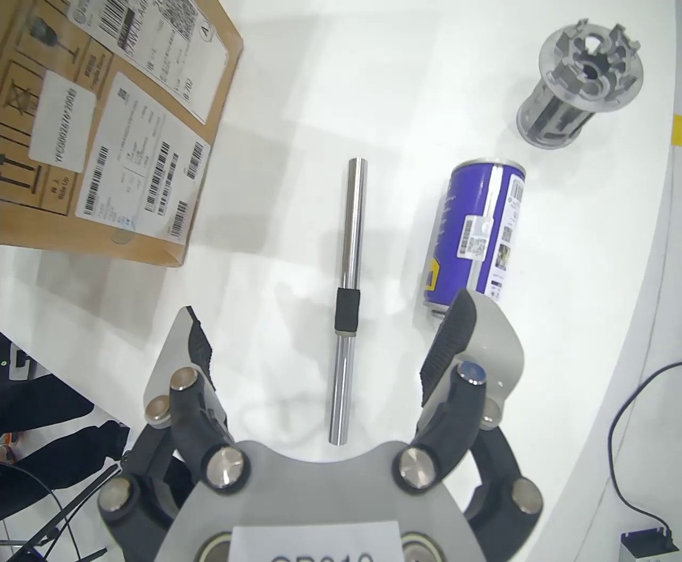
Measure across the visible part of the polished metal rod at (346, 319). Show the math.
Real size ≈ 23.2 cm
Opposite edges: (336, 445), (359, 158)
Size in the image = √((359 - 336)² + (445 - 158)²) = 288 px
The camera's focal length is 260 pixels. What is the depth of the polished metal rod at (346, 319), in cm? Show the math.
Distance = focal length · real size / size in the image = 260 · 23.2 / 288 = 20.9 cm
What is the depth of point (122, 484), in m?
0.06
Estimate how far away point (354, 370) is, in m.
0.21
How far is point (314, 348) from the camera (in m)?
0.22
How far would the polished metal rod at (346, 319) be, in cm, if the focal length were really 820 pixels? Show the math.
Distance = focal length · real size / size in the image = 820 · 23.2 / 288 = 66.1 cm
